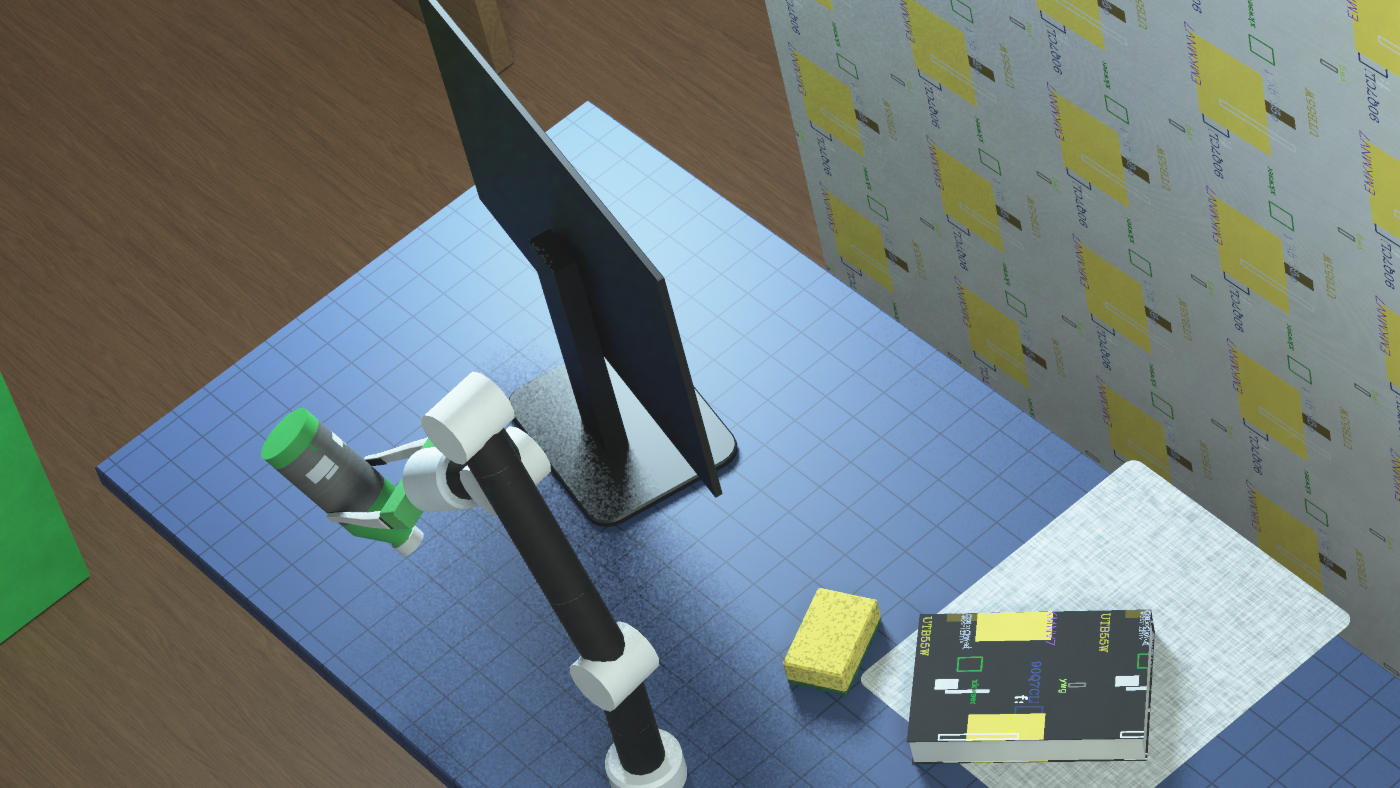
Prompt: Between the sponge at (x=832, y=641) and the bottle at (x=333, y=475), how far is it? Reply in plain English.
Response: Between the bottle at (x=333, y=475) and the sponge at (x=832, y=641), the distance is 0.50 m.

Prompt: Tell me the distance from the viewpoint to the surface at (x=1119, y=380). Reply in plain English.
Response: The surface at (x=1119, y=380) lies at roughly 4.95 m from the camera.

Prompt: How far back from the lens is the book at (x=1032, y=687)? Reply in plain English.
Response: The z-distance from the camera to the book at (x=1032, y=687) is 4.26 m.

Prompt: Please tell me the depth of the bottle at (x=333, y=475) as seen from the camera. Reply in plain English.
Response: The camera sees the bottle at (x=333, y=475) at a depth of 4.32 m.

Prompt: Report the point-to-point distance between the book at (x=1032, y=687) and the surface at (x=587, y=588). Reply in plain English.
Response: The vector from the book at (x=1032, y=687) to the surface at (x=587, y=588) has a length of 0.45 m.

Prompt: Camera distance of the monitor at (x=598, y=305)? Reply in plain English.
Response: The depth at the monitor at (x=598, y=305) is 4.40 m.

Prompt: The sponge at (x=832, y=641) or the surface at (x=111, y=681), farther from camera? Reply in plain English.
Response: Out of the sponge at (x=832, y=641) and the surface at (x=111, y=681), the one further from the camera is the surface at (x=111, y=681).

